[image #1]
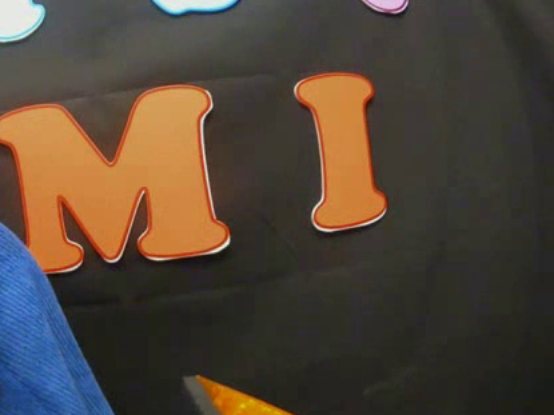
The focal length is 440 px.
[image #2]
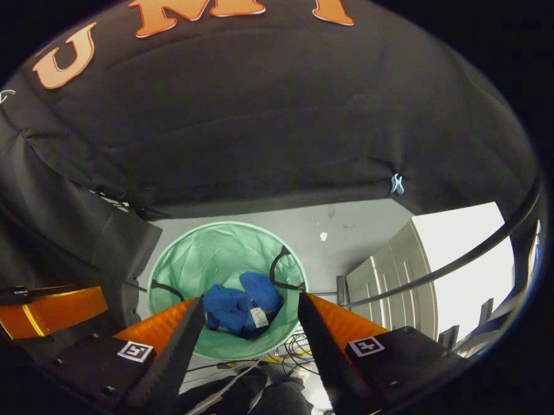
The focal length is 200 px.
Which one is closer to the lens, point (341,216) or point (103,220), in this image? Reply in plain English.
Comparing point (341,216) and point (103,220), the smaller distance from the camera belongs to point (103,220).

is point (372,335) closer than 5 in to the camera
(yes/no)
yes

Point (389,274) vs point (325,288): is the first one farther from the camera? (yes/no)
no

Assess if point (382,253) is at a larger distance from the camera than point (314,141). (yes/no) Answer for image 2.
no

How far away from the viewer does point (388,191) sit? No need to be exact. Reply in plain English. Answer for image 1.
From the lens, point (388,191) is about 32 in away.

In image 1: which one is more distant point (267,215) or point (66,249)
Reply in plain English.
Between point (66,249) and point (267,215), the one that lies farther from the camera is point (267,215).

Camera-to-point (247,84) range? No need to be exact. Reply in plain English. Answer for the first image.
The picture puts point (247,84) at a depth of 28 in.

